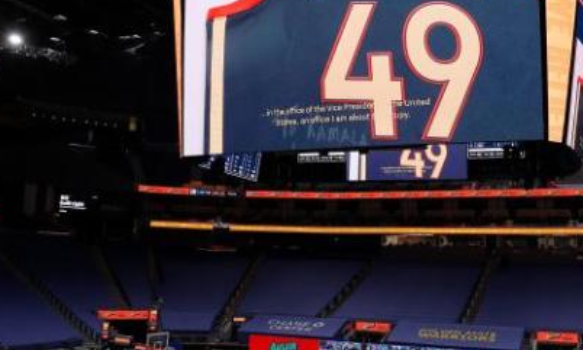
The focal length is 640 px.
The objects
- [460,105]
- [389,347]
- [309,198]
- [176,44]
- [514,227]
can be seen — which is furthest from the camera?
[309,198]

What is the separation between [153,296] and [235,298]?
15.9 feet

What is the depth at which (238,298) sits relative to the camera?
3960 cm

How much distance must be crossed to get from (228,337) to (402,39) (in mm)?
29487

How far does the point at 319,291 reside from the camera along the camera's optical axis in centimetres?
3821

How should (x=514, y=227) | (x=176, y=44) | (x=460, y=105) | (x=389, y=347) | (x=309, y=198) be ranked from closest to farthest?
(x=460, y=105), (x=176, y=44), (x=389, y=347), (x=514, y=227), (x=309, y=198)

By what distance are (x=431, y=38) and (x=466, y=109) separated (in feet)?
3.81

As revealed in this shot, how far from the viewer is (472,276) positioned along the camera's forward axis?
3645 cm

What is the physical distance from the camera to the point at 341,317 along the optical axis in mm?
35012

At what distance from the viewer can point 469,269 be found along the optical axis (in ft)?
122

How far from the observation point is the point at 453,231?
125ft

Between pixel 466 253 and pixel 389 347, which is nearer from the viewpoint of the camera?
pixel 389 347

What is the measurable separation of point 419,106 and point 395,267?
3135 cm

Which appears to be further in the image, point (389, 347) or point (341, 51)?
point (389, 347)

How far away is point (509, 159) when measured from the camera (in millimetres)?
10406

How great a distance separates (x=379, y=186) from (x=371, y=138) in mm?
30135

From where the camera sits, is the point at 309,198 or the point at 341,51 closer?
the point at 341,51

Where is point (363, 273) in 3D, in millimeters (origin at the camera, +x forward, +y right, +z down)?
(39423, 4573, 6062)

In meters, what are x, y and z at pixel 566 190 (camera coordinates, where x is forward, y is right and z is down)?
(35.50, 15.94, 0.91)

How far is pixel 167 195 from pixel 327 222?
10.3 m

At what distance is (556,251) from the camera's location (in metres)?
37.5

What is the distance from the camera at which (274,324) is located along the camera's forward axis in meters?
34.6

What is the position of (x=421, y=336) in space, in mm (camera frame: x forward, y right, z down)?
(30625, 6379, 7784)
